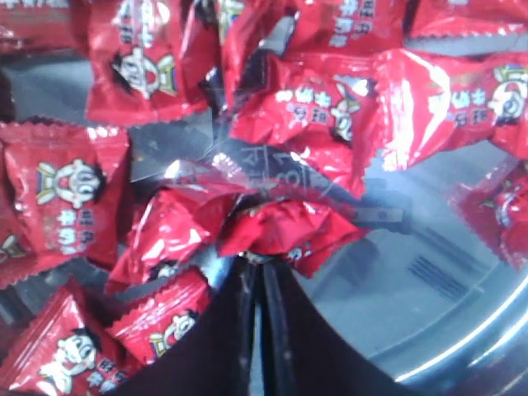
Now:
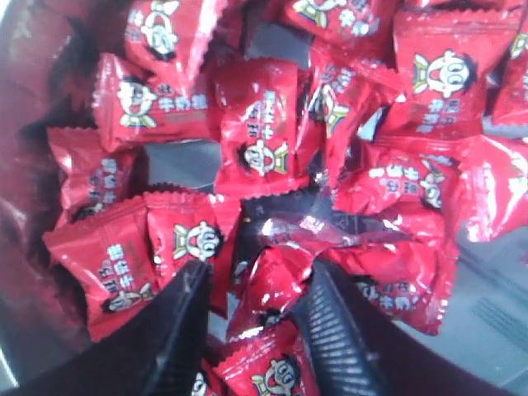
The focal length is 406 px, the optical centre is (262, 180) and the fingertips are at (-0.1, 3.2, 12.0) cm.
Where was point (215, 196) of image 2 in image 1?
[96, 130]
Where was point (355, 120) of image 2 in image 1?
[253, 20]
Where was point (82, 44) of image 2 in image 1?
out of view
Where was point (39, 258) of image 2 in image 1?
out of view
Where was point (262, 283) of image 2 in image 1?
[156, 230]
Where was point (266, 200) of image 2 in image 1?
[159, 133]
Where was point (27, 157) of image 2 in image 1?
out of view
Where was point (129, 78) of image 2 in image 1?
out of view
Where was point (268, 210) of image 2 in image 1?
[164, 147]
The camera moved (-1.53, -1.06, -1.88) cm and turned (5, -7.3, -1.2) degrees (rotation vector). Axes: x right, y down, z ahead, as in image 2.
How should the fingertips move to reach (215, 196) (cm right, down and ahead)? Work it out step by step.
Same point in image 1: (96, 130)
Lens distortion: small
With the camera's turn undone = (96, 130) rotated by (-5, 7.3, 1.2) degrees = (155, 164)
Shift in x = 155 - 215 = -60 px
Pixels from centre = 155 - 262 = -107 px
Depth = (focal length * move right - pixels from centre * move ahead) / shift = (406 * (-1.53) - (-107) * (-1.88)) / (-60) = (-621.18 - 201.16) / (-60) = -822.34 / (-60) = 13.7 cm
Right of the camera = (x - centre x) * depth / focal length = (215 - 262) * 13.7 / 406 = -1.6 cm
Down from the camera = (y - centre y) * depth / focal length = (196 - 180) * 13.7 / 406 = 0.5 cm
From the fingertips = (right, down, depth) - fingertips = (-1.6, 0.5, 13.7) - (-0.1, 3.2, 12.0) = (-1.5, -2.7, 1.7) cm
Would closing now pinch that exact spot? no
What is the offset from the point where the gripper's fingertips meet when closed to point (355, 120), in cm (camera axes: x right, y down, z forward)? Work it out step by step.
Same point in image 1: (253, 20)
Lens distortion: small
With the camera's turn undone = (253, 20) rotated by (-5, 7.3, 1.2) degrees = (307, 59)
Shift in y = 59 - 120 = -61 px
Pixels from centre = 59 - 180 = -121 px
Depth = (focal length * move down - pixels from centre * move ahead) / shift = (406 * (-1.06) - (-121) * (-1.88)) / (-61) = (-430.36 - 227.48) / (-61) = -657.84 / (-61) = 10.8 cm
Right of the camera = (x - centre x) * depth / focal length = (355 - 262) * 10.8 / 406 = 2.5 cm
Down from the camera = (y - centre y) * depth / focal length = (120 - 180) * 10.8 / 406 = -1.6 cm
From the fingertips = (right, down, depth) - fingertips = (2.5, -1.6, 10.8) - (-0.1, 3.2, 12.0) = (2.6, -4.8, -1.2) cm
Would closing now pinch that exact spot? no
